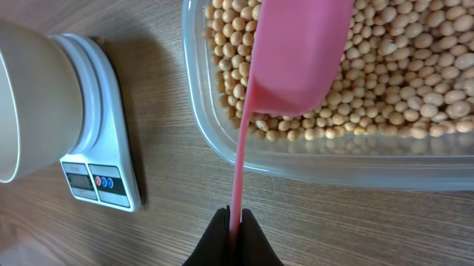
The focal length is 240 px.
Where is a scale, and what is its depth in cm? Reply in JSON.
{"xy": [96, 163], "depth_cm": 29.6}
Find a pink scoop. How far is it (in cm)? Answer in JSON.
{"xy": [304, 25], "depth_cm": 9.9}
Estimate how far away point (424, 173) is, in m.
0.089
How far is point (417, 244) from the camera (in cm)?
15.1
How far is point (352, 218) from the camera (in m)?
0.169
